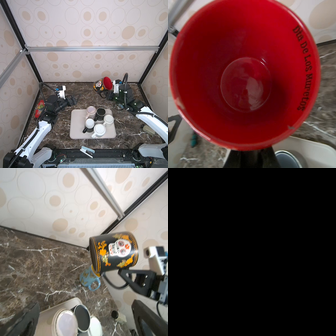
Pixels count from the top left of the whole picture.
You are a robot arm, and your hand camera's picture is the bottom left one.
**Question:** Relative to the hand, does the mug @ (114, 252) fall on the left or right?
**Answer:** right

**Question:** fingertips to the mug @ (114, 252), forward component along the approach axis only? Report lengths in mm.
**Answer:** 147

